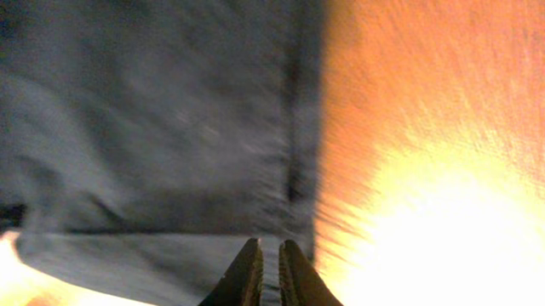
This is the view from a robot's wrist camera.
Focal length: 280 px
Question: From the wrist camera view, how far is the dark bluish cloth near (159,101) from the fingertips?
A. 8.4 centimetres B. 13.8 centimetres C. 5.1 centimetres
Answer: B. 13.8 centimetres

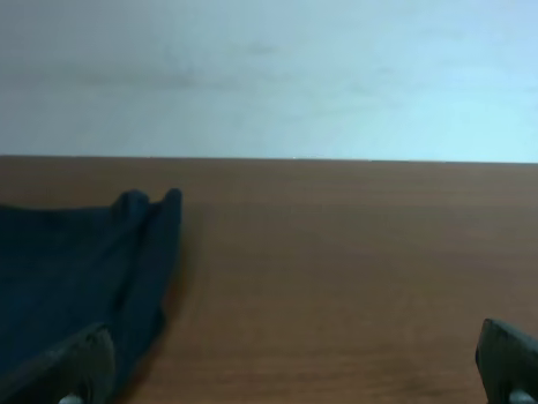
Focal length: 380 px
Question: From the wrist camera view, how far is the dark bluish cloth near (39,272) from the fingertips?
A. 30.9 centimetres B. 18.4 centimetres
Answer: A. 30.9 centimetres

